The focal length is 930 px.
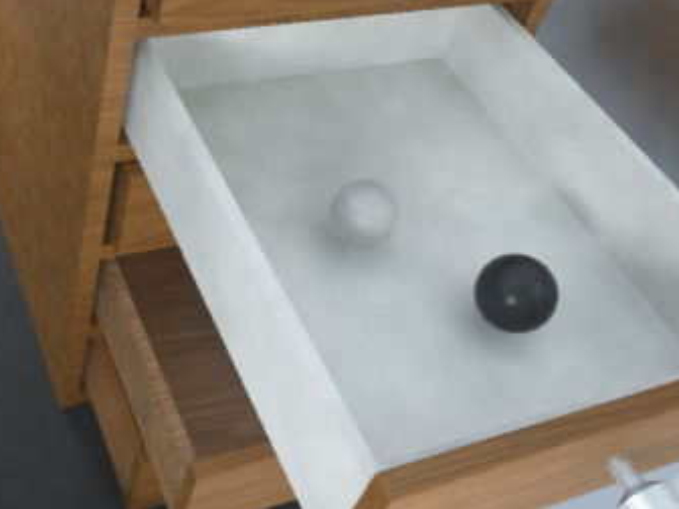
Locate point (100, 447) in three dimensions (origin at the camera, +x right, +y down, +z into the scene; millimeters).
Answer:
(-194, 156, 743)

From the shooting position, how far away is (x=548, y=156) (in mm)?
624

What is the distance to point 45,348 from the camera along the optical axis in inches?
30.17

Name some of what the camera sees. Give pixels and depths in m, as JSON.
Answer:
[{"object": "ball", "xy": [516, 293], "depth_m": 0.504}]

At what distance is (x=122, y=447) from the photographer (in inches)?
27.15

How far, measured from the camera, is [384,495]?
36.1 centimetres

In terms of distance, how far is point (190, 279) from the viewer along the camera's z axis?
0.74m

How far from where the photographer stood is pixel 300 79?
2.071 ft

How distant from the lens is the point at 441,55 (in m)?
0.69

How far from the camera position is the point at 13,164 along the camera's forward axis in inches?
29.93
